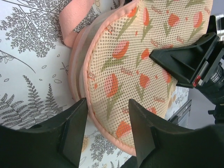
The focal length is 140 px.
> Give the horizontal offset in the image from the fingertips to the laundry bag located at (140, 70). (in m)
0.044 m right
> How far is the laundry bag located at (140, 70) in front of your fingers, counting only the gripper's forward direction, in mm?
58 mm
